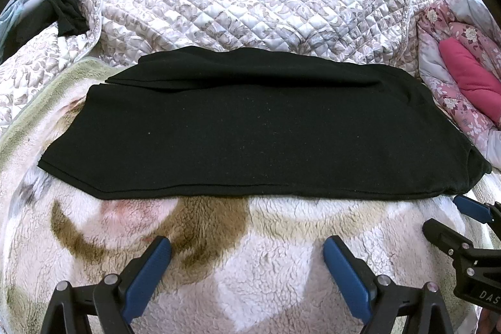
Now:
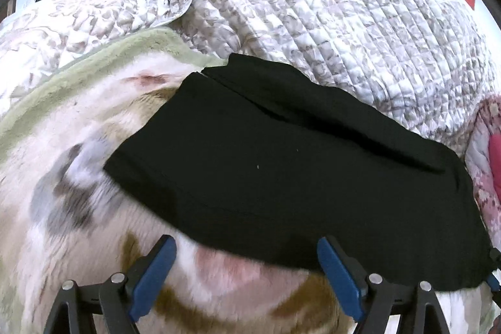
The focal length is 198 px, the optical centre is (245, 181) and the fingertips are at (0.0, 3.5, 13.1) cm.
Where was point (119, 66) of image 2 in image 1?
[55, 101]
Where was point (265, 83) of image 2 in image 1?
[157, 69]
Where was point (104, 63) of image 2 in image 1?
[42, 104]
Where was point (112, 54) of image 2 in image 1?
[47, 95]
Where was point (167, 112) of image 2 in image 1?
[79, 119]
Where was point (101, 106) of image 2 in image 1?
[44, 134]
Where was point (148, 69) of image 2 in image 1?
[77, 96]
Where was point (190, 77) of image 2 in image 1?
[91, 89]
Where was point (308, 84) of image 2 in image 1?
[204, 54]
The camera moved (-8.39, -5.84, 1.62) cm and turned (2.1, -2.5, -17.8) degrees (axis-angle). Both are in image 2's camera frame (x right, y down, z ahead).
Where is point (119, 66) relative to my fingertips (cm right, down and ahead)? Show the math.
In image 1: (55, 101)
Lens distortion: too large to triangulate
Depth by eye ≈ 18.8 cm
Right of the camera ≈ -16.5 cm
Down from the camera ≈ -15.1 cm
Offset = (right, down, depth) − fingertips = (-16.5, -15.1, 18.8) − (0.0, 3.5, 13.1) = (-16.5, -18.6, 5.7) cm
If I closed now, would that point be between the fingertips? no
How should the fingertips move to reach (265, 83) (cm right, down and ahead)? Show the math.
In image 1: (157, 69)
Lens distortion: too large to triangulate
Depth by eye ≈ 20.8 cm
Right of the camera ≈ 2.3 cm
Down from the camera ≈ -11.3 cm
Offset = (right, down, depth) − fingertips = (2.3, -11.3, 20.8) − (0.0, 3.5, 13.1) = (2.3, -14.8, 7.7) cm
If I closed now, would that point be between the fingertips? no
